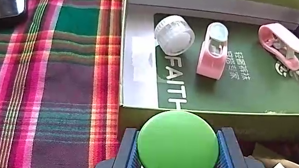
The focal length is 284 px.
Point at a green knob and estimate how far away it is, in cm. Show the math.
Pixel: (178, 147)
Opposite edges: (137, 148), (218, 148)
Apparent size = 218 - 137 = 81 px
Actual size ≈ 3.2 cm
Depth = focal length * actual size / apparent size = 284 * 3.2 / 81 = 11.2 cm
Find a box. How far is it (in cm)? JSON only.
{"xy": [262, 121], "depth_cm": 16.2}
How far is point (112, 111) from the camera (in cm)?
18.5
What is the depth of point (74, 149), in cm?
16.1
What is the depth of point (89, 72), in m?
0.201
